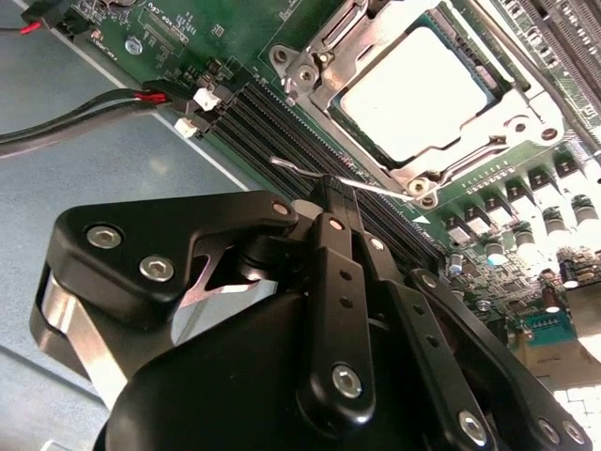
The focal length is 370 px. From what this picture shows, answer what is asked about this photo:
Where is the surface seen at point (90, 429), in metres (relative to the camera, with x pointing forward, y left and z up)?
(0.112, 0.064, -0.063)

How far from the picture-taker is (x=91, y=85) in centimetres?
16.7

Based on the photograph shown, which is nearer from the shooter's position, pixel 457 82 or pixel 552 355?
pixel 457 82

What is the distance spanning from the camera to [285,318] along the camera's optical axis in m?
0.08

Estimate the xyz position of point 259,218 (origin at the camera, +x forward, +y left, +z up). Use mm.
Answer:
(107, 12, 1)

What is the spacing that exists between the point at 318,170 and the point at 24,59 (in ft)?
0.44

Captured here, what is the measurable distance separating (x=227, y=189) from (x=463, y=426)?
0.15 metres

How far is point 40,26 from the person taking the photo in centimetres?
14.7

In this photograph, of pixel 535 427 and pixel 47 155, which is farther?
pixel 47 155

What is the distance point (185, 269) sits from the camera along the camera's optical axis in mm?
77

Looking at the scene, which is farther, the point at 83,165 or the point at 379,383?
the point at 83,165

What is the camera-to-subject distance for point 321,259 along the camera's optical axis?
3.82 inches

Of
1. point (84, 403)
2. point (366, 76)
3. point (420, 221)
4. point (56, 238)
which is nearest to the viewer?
point (56, 238)

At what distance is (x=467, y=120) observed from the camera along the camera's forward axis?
0.14m

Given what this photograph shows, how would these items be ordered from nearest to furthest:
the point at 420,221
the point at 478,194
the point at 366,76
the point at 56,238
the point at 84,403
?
the point at 56,238 < the point at 84,403 < the point at 366,76 < the point at 478,194 < the point at 420,221

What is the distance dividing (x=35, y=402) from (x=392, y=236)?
16.1cm

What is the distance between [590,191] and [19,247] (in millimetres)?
217

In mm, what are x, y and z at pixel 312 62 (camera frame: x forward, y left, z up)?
(143, -5, 62)

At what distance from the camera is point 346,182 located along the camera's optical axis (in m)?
0.17

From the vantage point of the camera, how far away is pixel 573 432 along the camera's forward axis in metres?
0.08

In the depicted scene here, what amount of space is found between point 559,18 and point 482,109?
0.03 meters

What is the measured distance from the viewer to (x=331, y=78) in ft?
0.47

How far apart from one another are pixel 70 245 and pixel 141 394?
32 millimetres
